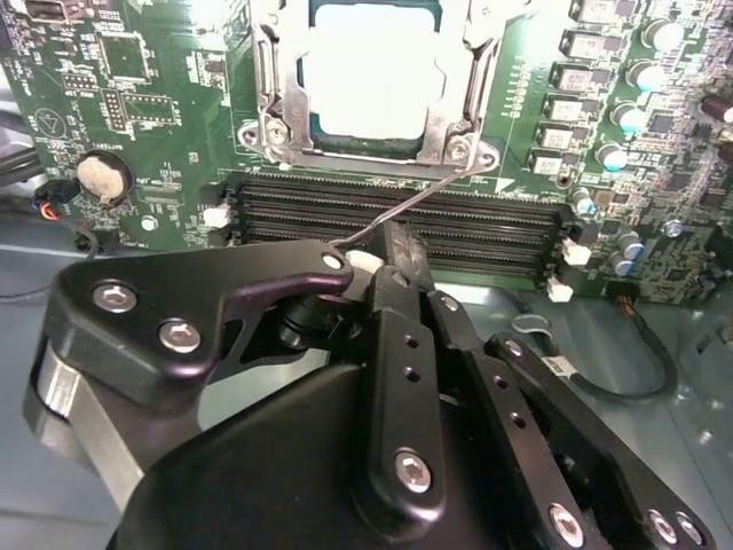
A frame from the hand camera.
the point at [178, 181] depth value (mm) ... 199
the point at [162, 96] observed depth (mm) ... 176
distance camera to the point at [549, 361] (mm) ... 185
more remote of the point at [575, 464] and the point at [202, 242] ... point at [202, 242]
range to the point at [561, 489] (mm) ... 72
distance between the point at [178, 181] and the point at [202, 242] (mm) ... 32
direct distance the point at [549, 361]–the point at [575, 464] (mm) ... 95
